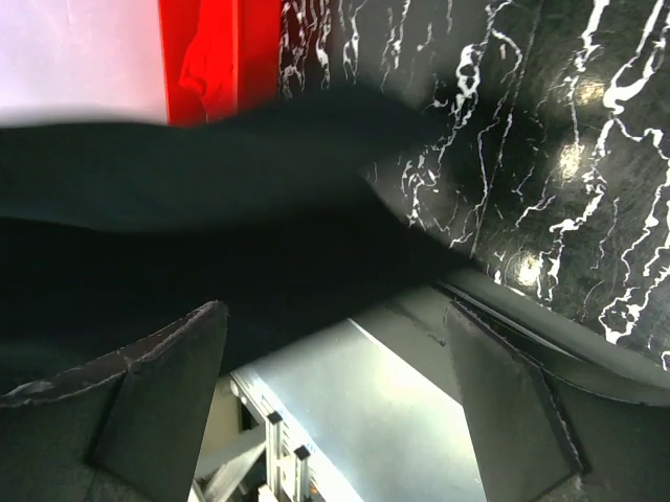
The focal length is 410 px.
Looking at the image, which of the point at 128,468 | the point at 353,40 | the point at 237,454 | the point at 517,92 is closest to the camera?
the point at 128,468

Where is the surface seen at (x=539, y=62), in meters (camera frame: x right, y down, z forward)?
(0.158, -0.152, 0.320)

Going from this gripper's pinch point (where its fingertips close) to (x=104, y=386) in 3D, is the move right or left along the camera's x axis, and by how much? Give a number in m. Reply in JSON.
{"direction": "left", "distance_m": 0.042}

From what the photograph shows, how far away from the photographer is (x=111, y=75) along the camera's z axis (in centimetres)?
70.0

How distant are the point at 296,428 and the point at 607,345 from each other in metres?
0.664

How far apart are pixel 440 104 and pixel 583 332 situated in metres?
0.246

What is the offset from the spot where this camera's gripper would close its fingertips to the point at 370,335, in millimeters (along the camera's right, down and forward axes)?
(45, 92, 423)

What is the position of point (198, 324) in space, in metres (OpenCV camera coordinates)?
(-0.042, 0.020, 0.121)

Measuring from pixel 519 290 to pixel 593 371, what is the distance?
31.9cm

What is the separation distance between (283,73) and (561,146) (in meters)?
0.413

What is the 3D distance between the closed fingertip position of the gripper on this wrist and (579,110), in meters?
0.273

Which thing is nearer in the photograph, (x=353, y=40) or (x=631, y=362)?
(x=631, y=362)

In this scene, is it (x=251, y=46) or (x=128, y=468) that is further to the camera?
(x=251, y=46)

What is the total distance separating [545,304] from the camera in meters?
0.365

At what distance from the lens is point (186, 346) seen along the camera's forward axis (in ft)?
0.365

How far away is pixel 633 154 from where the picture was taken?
286 mm

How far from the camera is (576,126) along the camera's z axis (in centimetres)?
31.1

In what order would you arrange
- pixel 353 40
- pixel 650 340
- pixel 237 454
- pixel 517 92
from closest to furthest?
1. pixel 650 340
2. pixel 517 92
3. pixel 353 40
4. pixel 237 454

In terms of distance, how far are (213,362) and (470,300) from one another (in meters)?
0.347

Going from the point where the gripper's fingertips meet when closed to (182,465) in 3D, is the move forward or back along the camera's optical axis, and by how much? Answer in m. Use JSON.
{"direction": "back", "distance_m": 0.041}

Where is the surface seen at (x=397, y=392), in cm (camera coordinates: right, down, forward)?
(7.9, 18.7, 55.9)

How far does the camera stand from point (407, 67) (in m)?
0.419

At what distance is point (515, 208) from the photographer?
365 mm

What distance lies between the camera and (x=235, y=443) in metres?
2.466

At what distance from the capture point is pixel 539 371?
83mm

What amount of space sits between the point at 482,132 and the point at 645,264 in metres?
0.169

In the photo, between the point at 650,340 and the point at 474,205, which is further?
the point at 474,205
